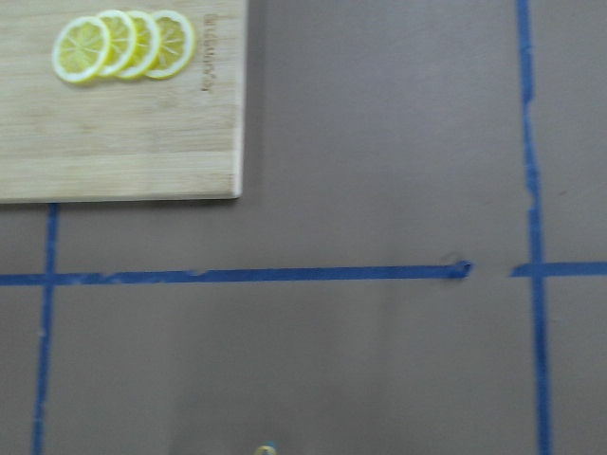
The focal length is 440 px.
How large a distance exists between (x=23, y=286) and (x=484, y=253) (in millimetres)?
381

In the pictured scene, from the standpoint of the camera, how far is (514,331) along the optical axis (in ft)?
1.077

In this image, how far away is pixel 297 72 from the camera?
1.214ft

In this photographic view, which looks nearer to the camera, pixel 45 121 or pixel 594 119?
pixel 594 119

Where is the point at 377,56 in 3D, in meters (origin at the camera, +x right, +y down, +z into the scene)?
(0.060, -0.141, 0.364)

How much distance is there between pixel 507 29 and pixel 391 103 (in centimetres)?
11.1

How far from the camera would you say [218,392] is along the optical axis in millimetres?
346

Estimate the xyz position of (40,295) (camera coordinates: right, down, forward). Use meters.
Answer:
(-0.224, 0.059, 0.371)

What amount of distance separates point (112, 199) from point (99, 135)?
2.19 inches

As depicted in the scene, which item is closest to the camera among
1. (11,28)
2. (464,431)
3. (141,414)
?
(464,431)

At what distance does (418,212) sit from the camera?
0.346m

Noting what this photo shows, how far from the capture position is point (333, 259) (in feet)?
1.145

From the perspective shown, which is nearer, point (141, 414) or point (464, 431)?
point (464, 431)

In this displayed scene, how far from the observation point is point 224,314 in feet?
1.159

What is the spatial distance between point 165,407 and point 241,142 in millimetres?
221

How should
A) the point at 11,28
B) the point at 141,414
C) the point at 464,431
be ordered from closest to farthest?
the point at 464,431
the point at 141,414
the point at 11,28

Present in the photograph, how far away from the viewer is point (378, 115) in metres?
0.358

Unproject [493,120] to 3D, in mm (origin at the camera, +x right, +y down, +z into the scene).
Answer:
(150, -84, 348)

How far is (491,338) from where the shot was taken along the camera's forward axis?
0.329m

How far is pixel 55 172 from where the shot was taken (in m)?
0.367

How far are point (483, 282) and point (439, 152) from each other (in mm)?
107

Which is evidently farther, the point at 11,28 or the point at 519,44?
the point at 11,28

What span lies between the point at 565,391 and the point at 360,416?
0.151 m
